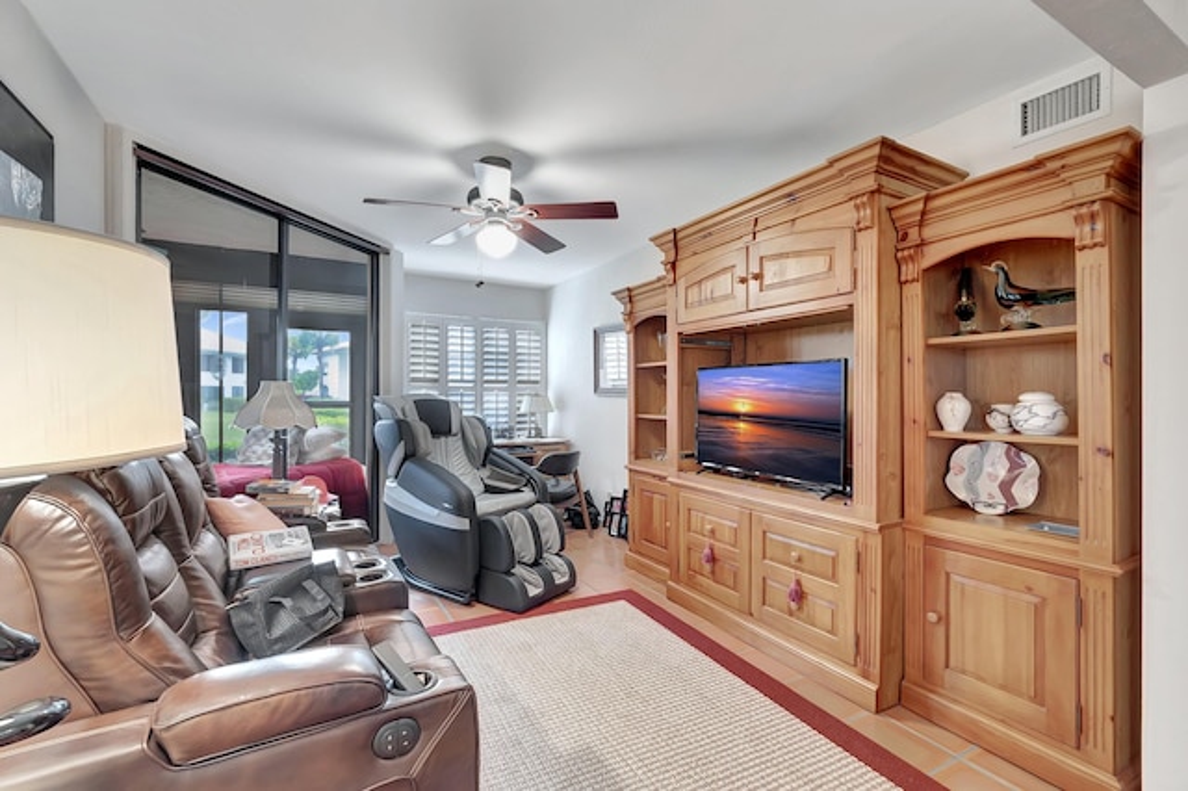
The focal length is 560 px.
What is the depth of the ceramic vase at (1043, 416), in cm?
198.5
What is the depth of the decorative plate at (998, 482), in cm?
217.4
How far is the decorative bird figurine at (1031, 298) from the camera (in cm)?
211.2
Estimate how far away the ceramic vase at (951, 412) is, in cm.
221.5
